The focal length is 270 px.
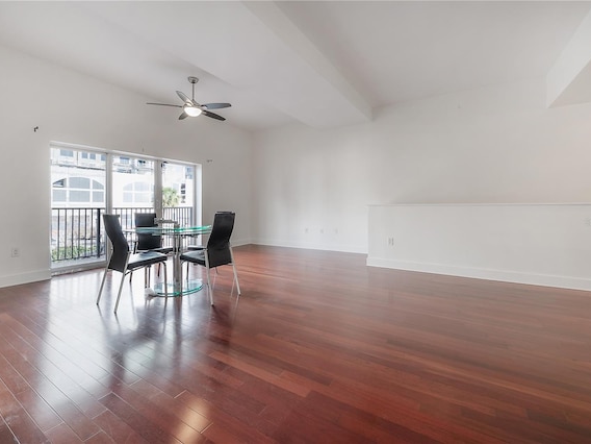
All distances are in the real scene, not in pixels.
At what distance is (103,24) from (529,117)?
6115 mm

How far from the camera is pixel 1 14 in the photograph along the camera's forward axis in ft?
9.11

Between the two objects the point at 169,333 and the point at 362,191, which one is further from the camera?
the point at 362,191

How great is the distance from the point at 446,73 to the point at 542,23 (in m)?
1.25

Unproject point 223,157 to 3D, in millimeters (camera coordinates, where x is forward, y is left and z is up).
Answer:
(6647, 1826, 1604)

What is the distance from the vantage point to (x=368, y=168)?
5831 millimetres

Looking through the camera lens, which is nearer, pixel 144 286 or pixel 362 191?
pixel 144 286

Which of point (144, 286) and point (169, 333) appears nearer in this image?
point (169, 333)

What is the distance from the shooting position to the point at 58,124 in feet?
12.7

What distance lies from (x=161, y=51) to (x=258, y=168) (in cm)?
411

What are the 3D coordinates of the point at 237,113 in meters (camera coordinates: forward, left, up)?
(5.93, 1.30, 2.43)

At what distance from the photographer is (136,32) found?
2601mm

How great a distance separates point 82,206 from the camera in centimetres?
442

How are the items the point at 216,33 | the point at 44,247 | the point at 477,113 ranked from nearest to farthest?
the point at 216,33 → the point at 44,247 → the point at 477,113

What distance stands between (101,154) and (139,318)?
140 inches

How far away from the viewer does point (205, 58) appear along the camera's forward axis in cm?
308

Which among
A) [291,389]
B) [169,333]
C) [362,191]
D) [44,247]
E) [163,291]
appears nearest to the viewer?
[291,389]

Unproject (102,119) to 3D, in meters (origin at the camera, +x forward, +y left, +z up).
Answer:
(4.35, 3.21, 1.70)

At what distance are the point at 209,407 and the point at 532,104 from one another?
19.5 ft

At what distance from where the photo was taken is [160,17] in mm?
2389

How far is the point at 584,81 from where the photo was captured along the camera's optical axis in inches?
134

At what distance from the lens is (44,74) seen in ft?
12.2

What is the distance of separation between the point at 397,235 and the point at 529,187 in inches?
87.9
